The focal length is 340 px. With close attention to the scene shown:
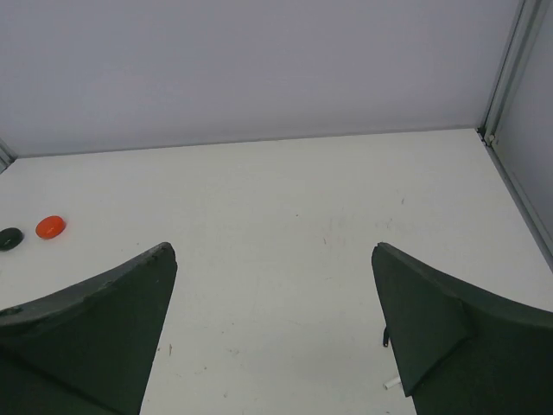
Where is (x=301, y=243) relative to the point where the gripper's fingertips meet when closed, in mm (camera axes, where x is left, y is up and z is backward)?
(-39, -34, -373)

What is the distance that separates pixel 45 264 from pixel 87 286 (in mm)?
602

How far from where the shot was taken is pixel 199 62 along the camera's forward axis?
662 millimetres

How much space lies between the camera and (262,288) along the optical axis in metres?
0.48

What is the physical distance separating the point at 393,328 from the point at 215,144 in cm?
69.2

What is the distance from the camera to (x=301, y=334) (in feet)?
1.38

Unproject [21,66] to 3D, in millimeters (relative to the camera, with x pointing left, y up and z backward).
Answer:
(550, 308, -713)

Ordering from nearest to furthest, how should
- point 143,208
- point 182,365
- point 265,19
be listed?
point 182,365, point 265,19, point 143,208

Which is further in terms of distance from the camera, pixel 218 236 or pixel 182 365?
pixel 218 236

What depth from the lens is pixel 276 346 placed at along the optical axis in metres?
0.41

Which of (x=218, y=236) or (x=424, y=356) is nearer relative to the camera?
(x=424, y=356)

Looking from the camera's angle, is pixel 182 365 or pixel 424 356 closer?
pixel 424 356

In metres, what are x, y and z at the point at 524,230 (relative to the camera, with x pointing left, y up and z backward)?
(-0.353, -0.029, -0.475)

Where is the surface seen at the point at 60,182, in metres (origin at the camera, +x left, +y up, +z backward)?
(0.491, 0.061, -0.754)

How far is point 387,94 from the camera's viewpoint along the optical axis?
664 millimetres

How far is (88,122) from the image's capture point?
79.5 centimetres

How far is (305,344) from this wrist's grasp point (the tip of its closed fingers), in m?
0.30

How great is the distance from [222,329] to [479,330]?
0.41m

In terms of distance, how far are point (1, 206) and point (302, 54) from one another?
0.71 meters

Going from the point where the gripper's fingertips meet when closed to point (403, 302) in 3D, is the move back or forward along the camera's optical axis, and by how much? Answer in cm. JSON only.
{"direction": "back", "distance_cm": 3.6}

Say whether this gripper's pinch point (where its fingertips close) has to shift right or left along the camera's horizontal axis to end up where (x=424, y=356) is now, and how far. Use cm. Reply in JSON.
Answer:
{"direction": "right", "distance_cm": 4.5}

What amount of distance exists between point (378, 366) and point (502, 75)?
0.56 m

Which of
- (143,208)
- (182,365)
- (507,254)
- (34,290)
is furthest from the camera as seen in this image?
(143,208)

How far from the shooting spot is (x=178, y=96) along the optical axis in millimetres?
720

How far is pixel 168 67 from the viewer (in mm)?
677

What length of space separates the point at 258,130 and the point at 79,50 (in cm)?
39.6

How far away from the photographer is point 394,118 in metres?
0.70
